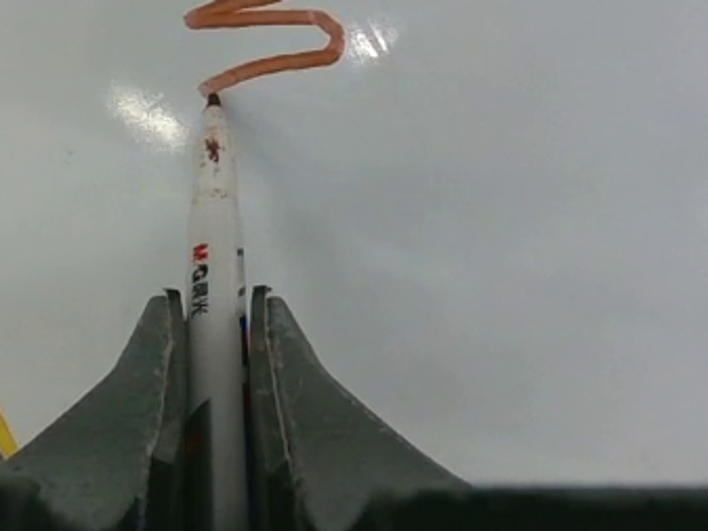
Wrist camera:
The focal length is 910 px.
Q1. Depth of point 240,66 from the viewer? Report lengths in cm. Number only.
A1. 18.1

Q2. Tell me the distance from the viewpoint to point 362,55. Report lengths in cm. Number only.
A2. 17.5

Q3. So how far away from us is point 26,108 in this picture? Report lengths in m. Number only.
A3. 0.196

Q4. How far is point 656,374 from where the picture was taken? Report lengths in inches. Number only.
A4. 7.5

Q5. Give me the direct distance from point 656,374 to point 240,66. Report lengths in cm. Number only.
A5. 10.3

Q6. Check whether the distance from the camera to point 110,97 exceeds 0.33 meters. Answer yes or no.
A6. no

